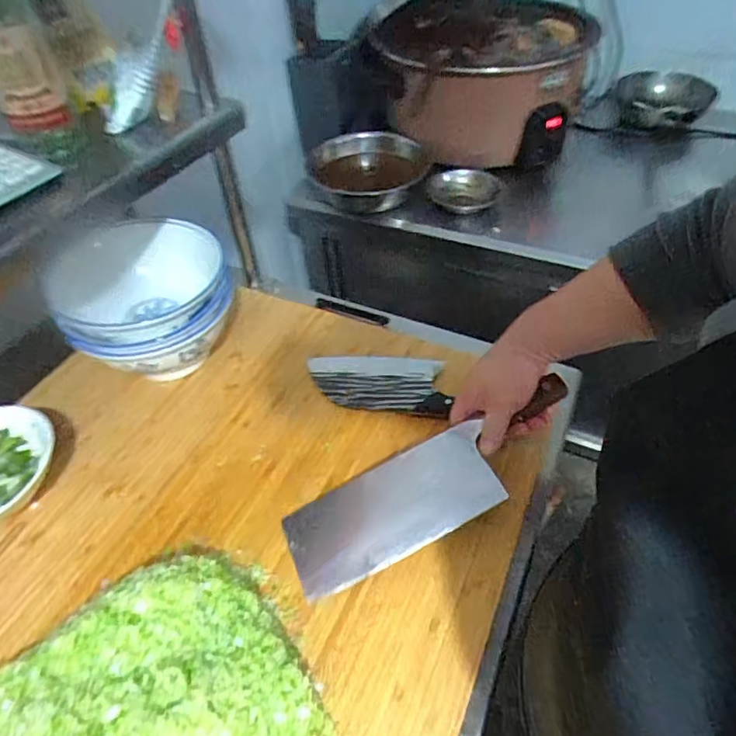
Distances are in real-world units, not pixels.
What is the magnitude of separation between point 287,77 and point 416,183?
50.8 centimetres

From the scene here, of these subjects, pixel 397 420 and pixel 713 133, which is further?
pixel 713 133

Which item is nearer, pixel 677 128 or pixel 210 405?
pixel 210 405

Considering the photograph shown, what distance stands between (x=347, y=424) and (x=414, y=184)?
2.222 ft

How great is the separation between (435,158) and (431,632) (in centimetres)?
104.0

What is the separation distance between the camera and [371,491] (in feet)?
1.828

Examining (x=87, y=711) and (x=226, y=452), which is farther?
(x=226, y=452)

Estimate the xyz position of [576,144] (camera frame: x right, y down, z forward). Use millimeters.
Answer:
(499, -534, 1254)

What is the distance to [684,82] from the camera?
1317 mm

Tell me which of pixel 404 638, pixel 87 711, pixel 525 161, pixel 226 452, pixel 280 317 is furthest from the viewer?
pixel 525 161

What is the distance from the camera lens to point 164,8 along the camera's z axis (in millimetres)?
563

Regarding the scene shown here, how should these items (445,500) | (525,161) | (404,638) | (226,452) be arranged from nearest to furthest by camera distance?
(404,638), (445,500), (226,452), (525,161)

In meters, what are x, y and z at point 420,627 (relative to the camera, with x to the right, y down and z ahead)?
(0.049, 0.245, 0.495)

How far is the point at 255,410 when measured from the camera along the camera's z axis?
681mm

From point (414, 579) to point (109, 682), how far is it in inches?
10.84

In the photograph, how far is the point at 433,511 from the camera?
0.535 metres

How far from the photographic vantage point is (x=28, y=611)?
0.519m

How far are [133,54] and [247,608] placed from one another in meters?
0.639

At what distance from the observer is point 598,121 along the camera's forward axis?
4.426 ft

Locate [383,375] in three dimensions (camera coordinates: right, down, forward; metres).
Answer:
(0.020, 0.010, 0.698)

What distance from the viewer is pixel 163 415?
67.6cm

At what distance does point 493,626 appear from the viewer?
0.499m

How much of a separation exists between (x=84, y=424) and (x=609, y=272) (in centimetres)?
63.2
